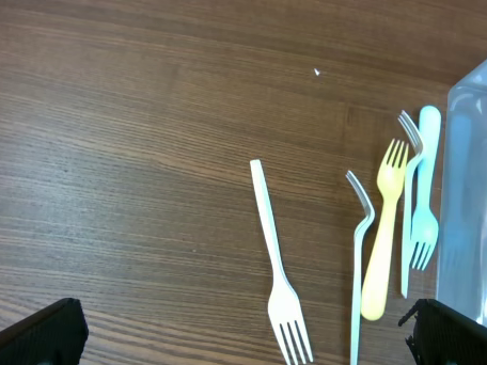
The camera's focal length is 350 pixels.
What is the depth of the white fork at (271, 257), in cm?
28.5
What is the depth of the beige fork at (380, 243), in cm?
32.1
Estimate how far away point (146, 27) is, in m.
0.322
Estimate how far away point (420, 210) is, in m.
0.311
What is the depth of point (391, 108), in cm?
33.8
